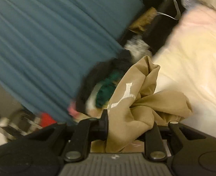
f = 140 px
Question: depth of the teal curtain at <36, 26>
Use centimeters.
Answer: about 123 cm

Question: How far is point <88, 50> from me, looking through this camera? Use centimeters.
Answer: about 140 cm

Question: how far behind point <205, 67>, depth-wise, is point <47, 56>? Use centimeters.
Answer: about 106 cm

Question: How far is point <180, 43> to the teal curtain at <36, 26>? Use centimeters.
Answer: about 136 cm

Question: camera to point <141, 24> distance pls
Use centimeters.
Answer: about 104 cm

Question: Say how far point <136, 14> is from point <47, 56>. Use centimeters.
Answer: about 105 cm

